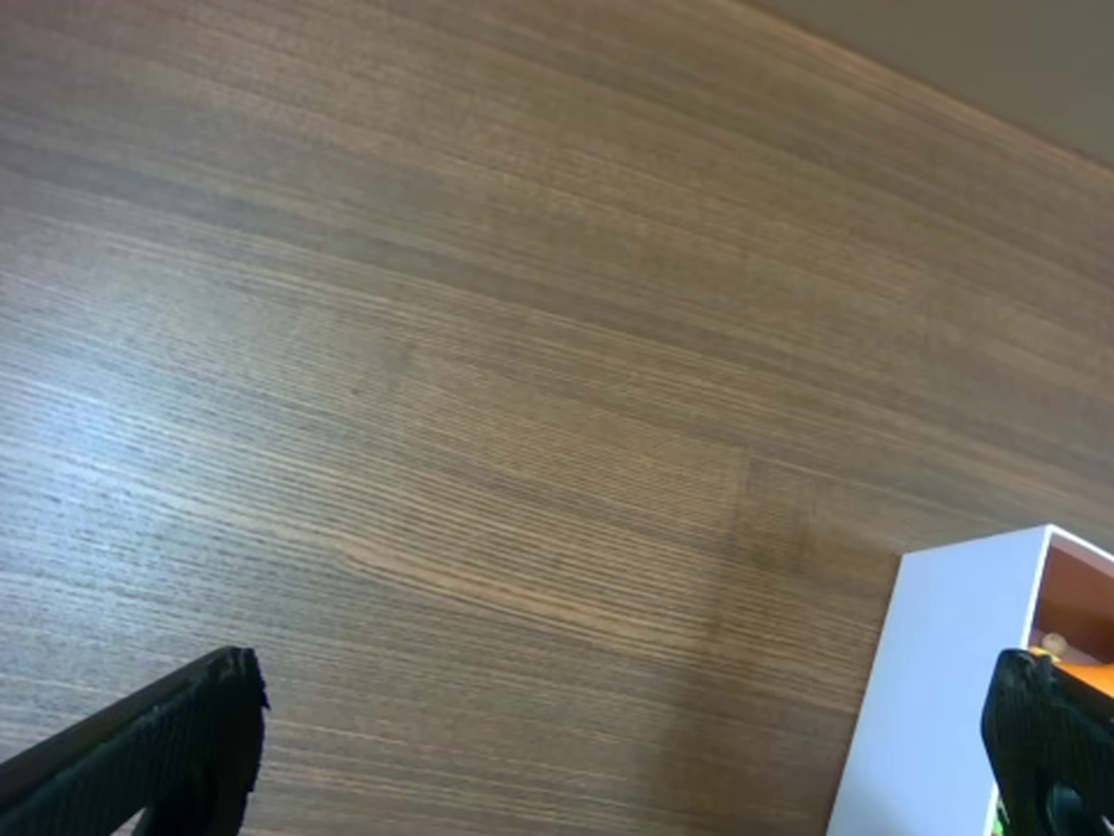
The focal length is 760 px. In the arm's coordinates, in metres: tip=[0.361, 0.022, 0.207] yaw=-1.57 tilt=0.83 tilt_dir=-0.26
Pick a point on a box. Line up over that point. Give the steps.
Box: pixel (994, 591)
Spot straight below the gripper: (472, 682)
Error right in the picture ≈ 0.192 m
Error up in the picture ≈ 0.037 m
Picture right, in the arm's axes = (cos(yaw), sin(yaw)) = (cos(-1.57), sin(-1.57)) = (0.001, -1.000)
Picture up, in the arm's axes = (-sin(yaw), cos(yaw)) = (1.000, 0.001)
Move = error right × picture right + error up × picture up = 0.192 × (0.001, -1.000) + 0.037 × (1.000, 0.001) = (0.037, -0.192) m
Goal = tip + move = (0.361, 0.022) + (0.037, -0.192) = (0.398, -0.170) m
Length of the move = √(0.037² + (-0.192)²) = 0.196 m
Lined up already (within 0.02 m)? 0.196 ≥ 0.02, so no
